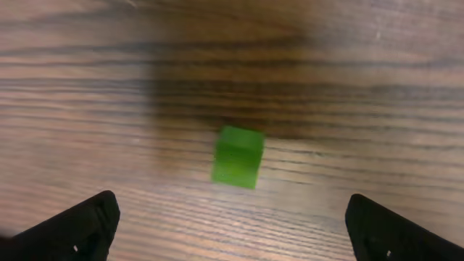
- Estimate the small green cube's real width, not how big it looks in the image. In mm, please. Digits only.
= 26
